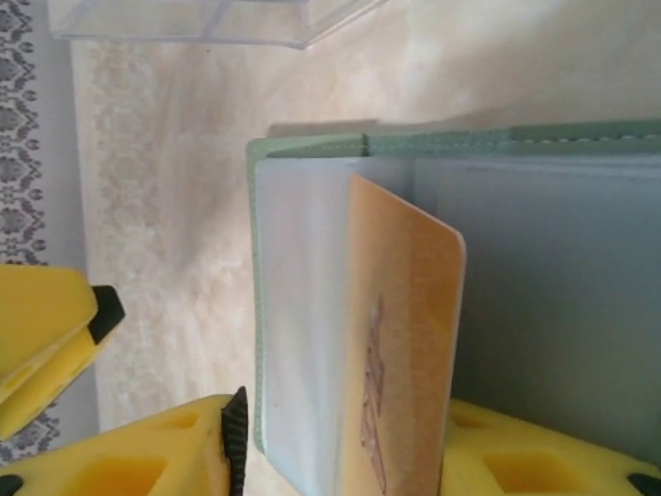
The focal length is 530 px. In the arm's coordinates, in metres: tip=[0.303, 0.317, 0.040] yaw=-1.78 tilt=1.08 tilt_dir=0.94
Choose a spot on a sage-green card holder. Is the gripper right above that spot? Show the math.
Sage-green card holder: at (591, 268)
Spot straight below the gripper: (354, 413)
Error right in the image: about 0.029 m
Error up in the image: about 0.029 m
Image right, in the arm's axes = (cos(yaw), sin(yaw)) = (cos(-1.78), sin(-1.78)) = (-0.208, -0.978)
Image up, in the arm's axes = (-sin(yaw), cos(yaw)) = (0.978, -0.208)
Move = error right * image right + error up * image up = 0.029 * (-0.208, -0.978) + 0.029 * (0.978, -0.208) = (0.022, -0.034) m
New position = tip + move = (0.303, 0.317) + (0.022, -0.034) = (0.325, 0.283) m
Length of the move = sqrt(0.022^2 + (-0.034)^2) = 0.040 m
Lined up (within 0.02 m)? 0.040 >= 0.02, so no
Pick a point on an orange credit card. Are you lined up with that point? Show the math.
Orange credit card: at (404, 350)
Spot straight below the gripper: (354, 413)
Error right in the image: about 0.016 m
Error up in the image: about 0.017 m
Image right, in the arm's axes = (cos(yaw), sin(yaw)) = (cos(-1.78), sin(-1.78)) = (-0.208, -0.978)
Image up, in the arm's axes = (-sin(yaw), cos(yaw)) = (0.978, -0.208)
Move = error right * image right + error up * image up = 0.016 * (-0.208, -0.978) + 0.017 * (0.978, -0.208) = (0.013, -0.019) m
New position = tip + move = (0.303, 0.317) + (0.013, -0.019) = (0.316, 0.298) m
Length of the move = sqrt(0.013^2 + (-0.019)^2) = 0.023 m
Lined up (within 0.02 m)? 0.023 >= 0.02, so no
